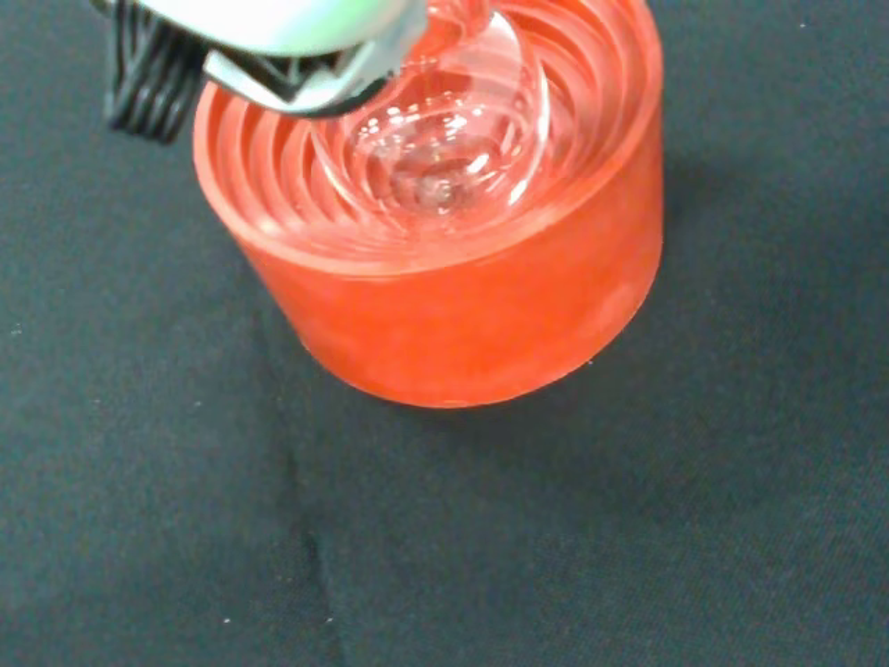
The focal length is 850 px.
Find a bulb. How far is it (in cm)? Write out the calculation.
Location: (442, 153)
Endpoints: (370, 215), (527, 45)
Apparent size = sqrt((527 - 370)^2 + (215 - 45)^2) = 231 px
True size ≈ 4.6 cm
Depth = focal length * true size / apparent size = 850 * 4.6 / 231 = 16.9 cm
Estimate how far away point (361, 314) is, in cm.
15.7
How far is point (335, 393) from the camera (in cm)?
19.1
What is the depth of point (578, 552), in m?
0.161
